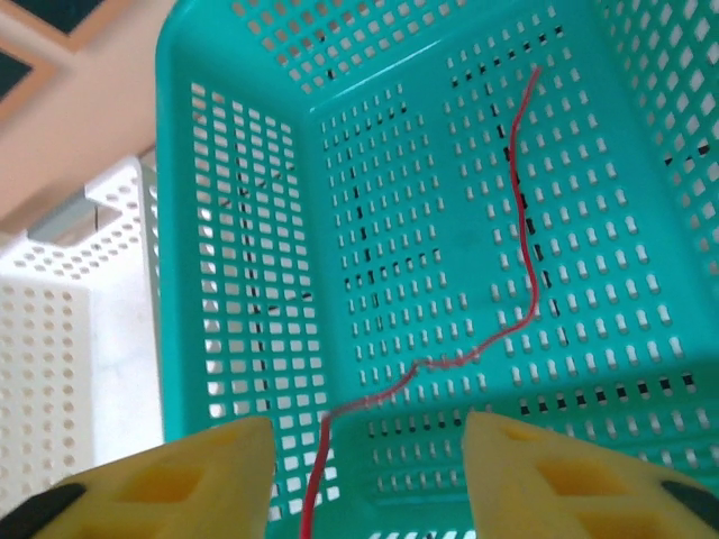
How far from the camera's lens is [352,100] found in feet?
1.030

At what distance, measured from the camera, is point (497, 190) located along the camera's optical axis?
252mm

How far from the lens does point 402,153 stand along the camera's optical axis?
0.947ft

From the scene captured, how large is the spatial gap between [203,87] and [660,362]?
28.6cm

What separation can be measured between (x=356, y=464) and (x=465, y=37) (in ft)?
0.886

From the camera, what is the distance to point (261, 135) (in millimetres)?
295

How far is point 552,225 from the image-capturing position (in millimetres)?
234

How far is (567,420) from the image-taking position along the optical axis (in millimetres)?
214

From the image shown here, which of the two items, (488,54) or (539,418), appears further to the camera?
(488,54)

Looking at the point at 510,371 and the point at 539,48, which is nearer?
the point at 510,371

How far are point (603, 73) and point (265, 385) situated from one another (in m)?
0.245

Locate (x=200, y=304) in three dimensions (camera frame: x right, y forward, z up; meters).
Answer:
(-0.081, 0.225, -0.016)

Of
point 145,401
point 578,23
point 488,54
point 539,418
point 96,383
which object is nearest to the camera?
point 539,418

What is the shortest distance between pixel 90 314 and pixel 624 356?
0.445 meters

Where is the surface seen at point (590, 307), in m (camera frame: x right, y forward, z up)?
(0.114, 0.218, -0.016)

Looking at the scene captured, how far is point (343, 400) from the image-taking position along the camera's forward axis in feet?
0.886

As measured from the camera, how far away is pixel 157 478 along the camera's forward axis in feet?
0.235
